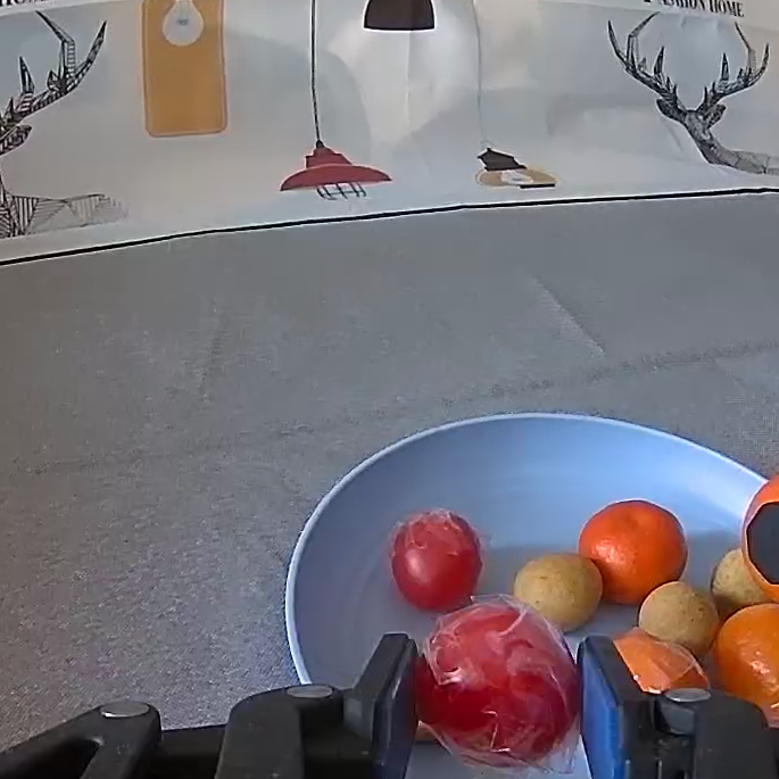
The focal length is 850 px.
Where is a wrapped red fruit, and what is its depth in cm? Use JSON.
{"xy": [495, 695], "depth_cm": 13.6}
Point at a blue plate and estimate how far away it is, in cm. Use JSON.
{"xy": [527, 467], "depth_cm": 33.3}
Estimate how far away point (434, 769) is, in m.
0.222
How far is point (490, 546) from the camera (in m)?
0.308
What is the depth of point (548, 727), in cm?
13.6
